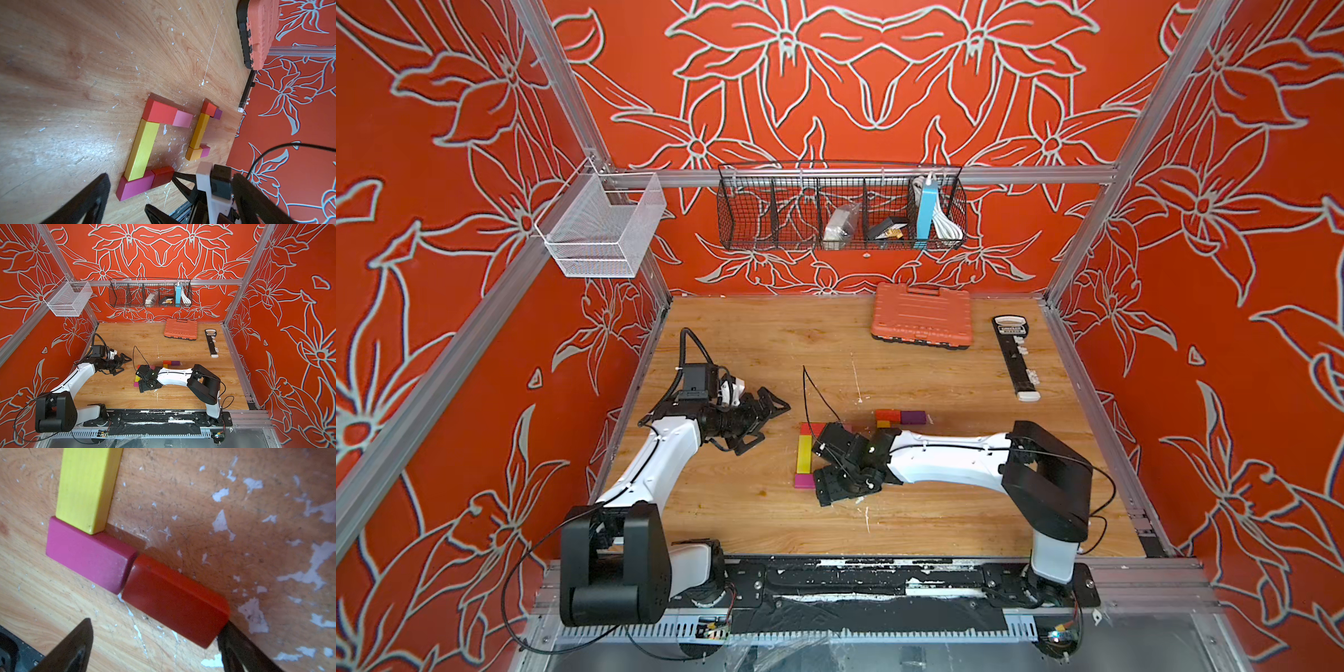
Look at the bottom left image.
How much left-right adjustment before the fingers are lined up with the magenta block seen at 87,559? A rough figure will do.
4 cm left.

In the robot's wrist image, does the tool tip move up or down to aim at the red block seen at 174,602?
Up.

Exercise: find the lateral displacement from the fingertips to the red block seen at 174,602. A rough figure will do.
1 cm right.

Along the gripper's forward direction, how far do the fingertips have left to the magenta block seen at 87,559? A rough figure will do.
2 cm.

